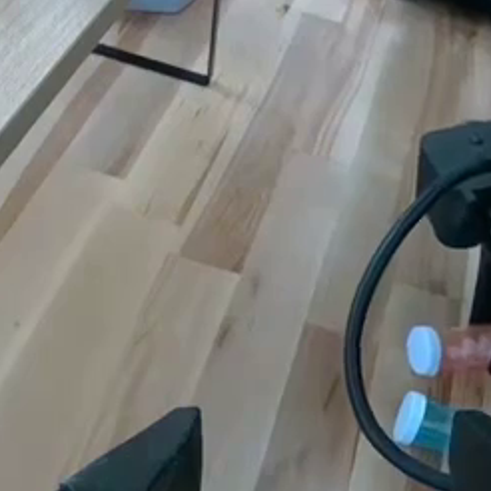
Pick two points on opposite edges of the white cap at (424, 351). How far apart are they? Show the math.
Actual size ≈ 2.7 cm
Edges: (424, 326), (424, 376)
Apparent size = 376 − 326 = 50 px
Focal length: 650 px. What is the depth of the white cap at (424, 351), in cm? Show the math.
Depth = focal length × actual size ÷ apparent size = 650 × 2.7 ÷ 50 = 35.1 cm
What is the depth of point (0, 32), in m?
0.237
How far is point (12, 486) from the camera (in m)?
0.290
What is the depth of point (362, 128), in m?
0.465
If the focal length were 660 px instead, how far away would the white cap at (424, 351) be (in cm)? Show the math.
Depth = focal length × actual size ÷ apparent size = 660 × 2.7 ÷ 50 = 35.6 cm
